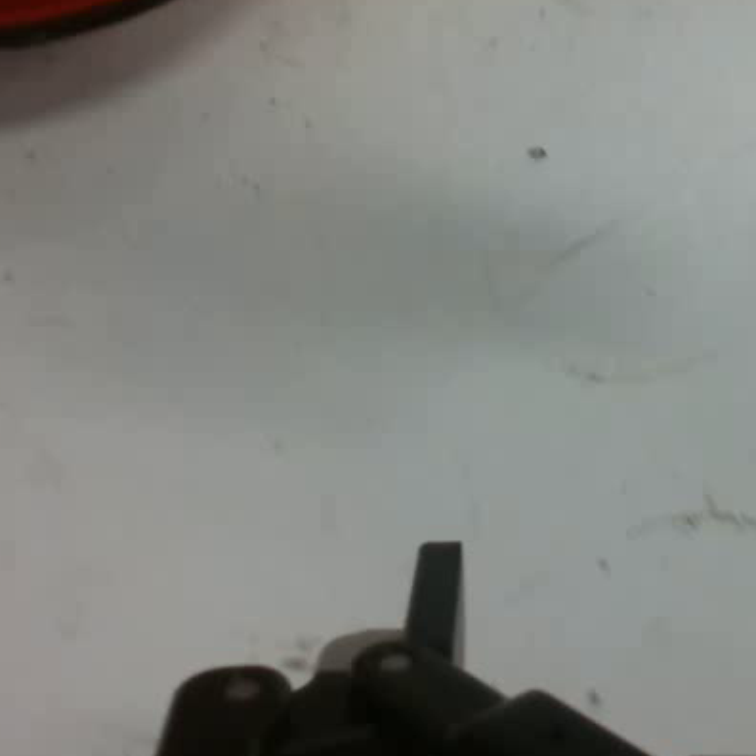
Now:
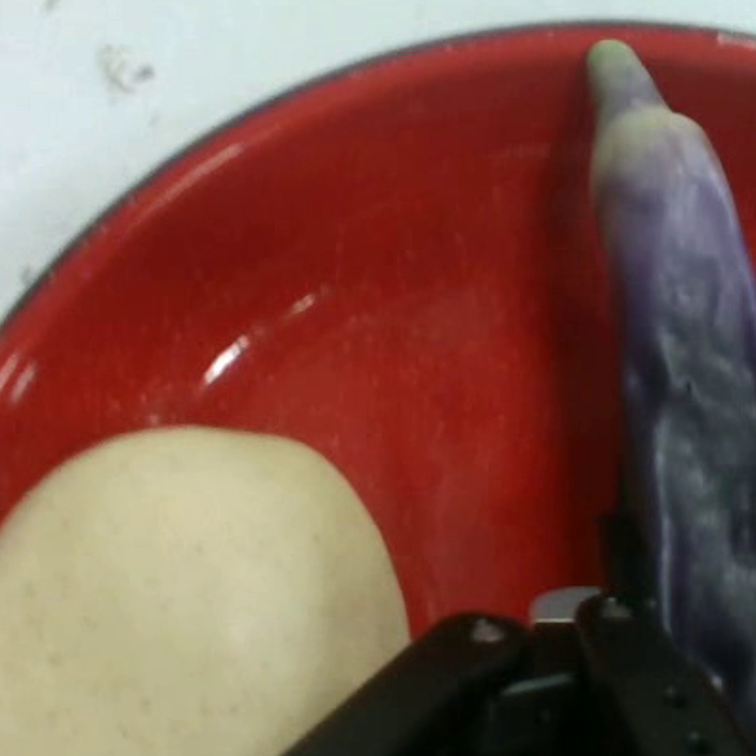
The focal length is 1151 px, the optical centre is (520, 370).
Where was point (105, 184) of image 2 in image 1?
out of view
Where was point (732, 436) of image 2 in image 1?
out of view
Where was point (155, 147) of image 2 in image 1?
out of view
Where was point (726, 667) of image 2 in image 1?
out of view
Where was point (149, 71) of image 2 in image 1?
out of view
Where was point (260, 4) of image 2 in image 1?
out of view
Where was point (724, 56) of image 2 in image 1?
out of view
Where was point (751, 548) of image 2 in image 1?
out of view
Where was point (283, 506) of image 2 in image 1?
out of view
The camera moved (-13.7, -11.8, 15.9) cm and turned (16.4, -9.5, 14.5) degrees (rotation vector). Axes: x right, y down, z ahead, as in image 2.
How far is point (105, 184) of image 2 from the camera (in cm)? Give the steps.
Same point in image 1: out of view, so can't triangulate
Depth ≈ 26.9 cm
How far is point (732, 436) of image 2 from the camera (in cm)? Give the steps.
Same point in image 1: out of view, so can't triangulate
Depth ≈ 16.4 cm
